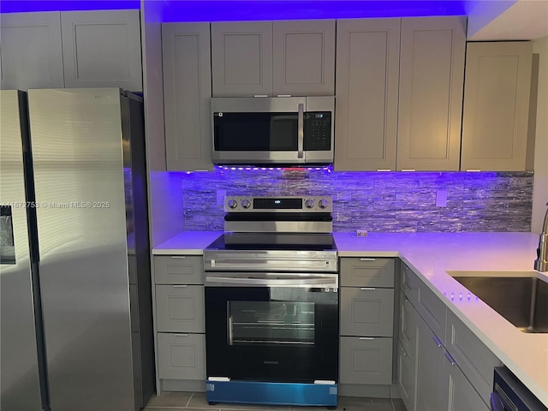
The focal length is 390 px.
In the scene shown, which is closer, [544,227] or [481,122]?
[544,227]

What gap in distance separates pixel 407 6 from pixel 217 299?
222 centimetres

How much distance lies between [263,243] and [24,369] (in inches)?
59.7

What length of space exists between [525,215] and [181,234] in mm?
2434

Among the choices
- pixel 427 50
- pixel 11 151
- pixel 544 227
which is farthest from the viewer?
pixel 427 50

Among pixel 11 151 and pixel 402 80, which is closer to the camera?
pixel 11 151

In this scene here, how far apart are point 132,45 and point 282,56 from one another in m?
0.91

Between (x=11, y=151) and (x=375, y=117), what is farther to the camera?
(x=375, y=117)

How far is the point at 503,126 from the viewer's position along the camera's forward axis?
2445 mm

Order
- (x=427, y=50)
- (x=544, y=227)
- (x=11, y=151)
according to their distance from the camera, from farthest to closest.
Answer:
(x=427, y=50), (x=11, y=151), (x=544, y=227)

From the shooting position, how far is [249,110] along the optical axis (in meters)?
2.46

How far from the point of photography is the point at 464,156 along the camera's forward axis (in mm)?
2484

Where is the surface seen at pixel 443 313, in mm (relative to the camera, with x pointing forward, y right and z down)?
(1570, 679, 435)

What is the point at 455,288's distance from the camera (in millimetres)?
1515

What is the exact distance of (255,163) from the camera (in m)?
2.56

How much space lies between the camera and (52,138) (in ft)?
6.59

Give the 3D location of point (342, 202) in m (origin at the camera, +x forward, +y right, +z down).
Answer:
(2.85, 0.50, -0.02)

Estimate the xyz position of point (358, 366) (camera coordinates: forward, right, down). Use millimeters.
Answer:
(2348, 506, 964)

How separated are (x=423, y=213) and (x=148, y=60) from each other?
2.09 metres

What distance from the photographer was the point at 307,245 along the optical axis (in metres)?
2.37

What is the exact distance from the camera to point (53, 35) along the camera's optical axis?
2305mm

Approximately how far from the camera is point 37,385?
220 centimetres

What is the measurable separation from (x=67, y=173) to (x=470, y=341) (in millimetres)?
1978
